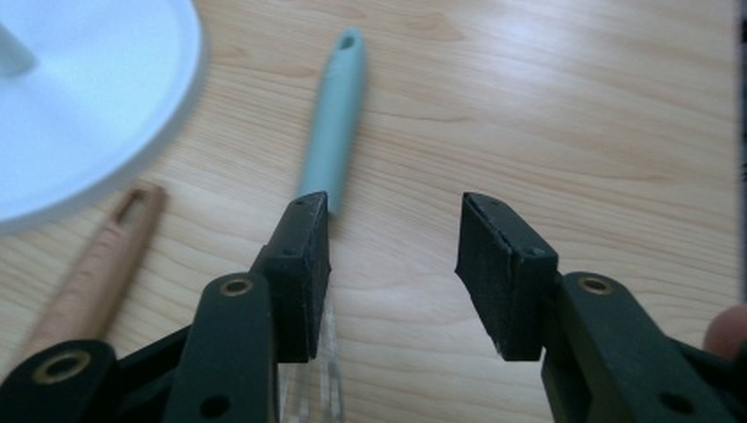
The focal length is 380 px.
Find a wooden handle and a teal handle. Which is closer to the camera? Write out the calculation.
Wooden handle: pixel (81, 309), depth ≈ 16.0 cm
Teal handle: pixel (344, 81), depth ≈ 20.5 cm
Comparison: 16.0 < 20.5
Closer: wooden handle
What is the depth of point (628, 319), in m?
0.061
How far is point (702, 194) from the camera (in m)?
0.205
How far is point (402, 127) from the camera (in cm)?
22.0
